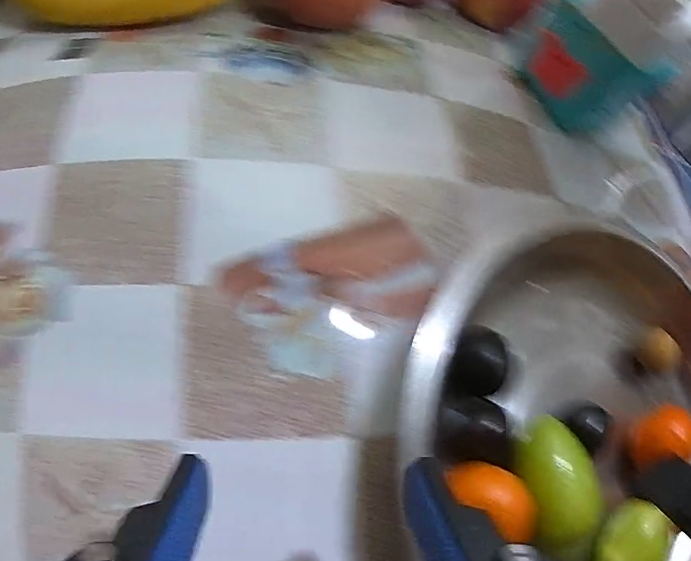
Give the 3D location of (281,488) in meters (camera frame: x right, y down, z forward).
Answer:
(-0.023, 0.076, 0.158)

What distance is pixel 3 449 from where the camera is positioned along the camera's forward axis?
0.135 metres

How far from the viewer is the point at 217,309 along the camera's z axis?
178mm

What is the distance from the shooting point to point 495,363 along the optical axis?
174 millimetres

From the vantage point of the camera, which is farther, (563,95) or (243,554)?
(563,95)

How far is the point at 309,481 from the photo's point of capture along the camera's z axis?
0.162 metres

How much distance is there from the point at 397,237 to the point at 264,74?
0.115 meters

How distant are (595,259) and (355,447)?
15.6cm

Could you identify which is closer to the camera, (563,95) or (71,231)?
(71,231)

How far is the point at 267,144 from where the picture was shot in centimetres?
21.4

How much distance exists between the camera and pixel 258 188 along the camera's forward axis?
0.666 feet

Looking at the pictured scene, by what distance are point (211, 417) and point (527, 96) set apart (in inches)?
11.11

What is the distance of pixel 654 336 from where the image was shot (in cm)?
21.5

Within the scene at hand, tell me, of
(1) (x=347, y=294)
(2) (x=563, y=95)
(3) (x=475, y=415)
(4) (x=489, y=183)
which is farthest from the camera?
(2) (x=563, y=95)

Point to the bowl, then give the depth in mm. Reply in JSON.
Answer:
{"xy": [539, 256], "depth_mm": 204}

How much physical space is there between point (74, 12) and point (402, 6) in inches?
8.72

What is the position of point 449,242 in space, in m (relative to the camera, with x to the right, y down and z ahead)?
(0.049, -0.019, 0.218)

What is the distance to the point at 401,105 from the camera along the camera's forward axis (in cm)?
24.8
